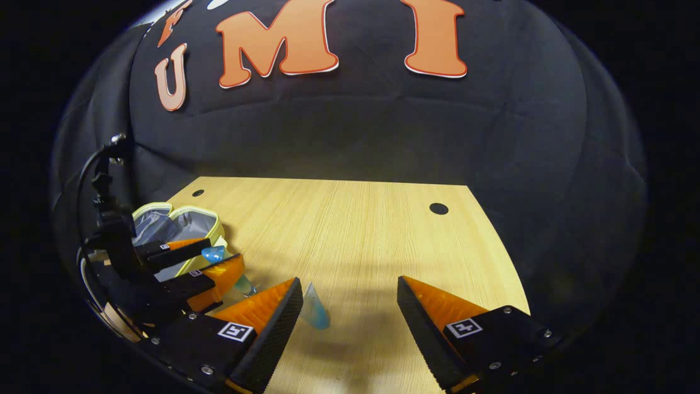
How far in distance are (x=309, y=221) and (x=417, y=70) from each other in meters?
0.50

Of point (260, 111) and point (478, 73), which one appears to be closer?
point (478, 73)

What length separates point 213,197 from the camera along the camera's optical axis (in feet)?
1.96

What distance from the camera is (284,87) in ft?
1.44

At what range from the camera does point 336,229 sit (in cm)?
45.8

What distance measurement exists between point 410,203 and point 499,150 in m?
0.35

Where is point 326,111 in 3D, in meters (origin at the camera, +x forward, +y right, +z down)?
(0.483, -0.060, -0.254)

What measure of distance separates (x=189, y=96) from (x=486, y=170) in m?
1.03

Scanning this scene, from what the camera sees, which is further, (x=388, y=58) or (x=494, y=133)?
(x=494, y=133)

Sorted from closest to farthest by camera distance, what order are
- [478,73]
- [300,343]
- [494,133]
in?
1. [300,343]
2. [478,73]
3. [494,133]

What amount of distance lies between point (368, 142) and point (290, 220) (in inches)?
12.42

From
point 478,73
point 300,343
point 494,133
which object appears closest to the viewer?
point 300,343

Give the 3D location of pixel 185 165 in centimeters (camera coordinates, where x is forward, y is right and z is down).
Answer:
(67.1, -73.3, -15.5)

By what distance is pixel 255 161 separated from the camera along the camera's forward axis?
0.63 meters

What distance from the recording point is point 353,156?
57.6 cm

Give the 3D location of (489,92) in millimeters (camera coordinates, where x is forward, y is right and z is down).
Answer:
(369, 375, -307)

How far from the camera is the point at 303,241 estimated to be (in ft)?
1.40

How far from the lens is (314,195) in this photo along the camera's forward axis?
1.900ft

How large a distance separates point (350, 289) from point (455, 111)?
527 millimetres

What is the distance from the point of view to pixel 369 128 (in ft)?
1.66

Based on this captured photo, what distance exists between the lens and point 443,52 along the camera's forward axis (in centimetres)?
32.4

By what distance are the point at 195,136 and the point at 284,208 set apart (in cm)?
49.6
